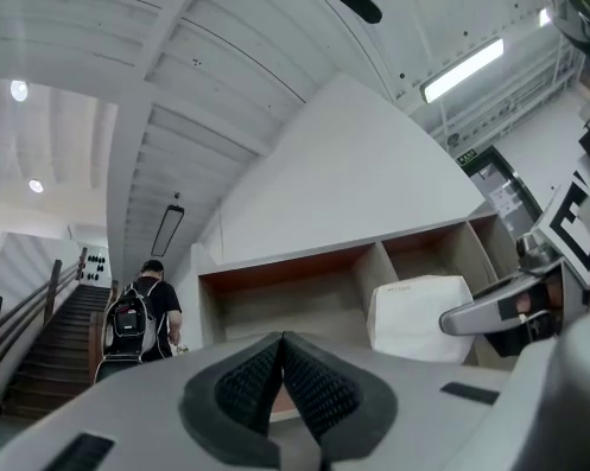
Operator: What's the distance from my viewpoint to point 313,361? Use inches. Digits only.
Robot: 3
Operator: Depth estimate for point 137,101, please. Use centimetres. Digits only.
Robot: 83
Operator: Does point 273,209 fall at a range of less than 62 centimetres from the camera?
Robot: No
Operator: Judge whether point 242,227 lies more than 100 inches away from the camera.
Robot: No
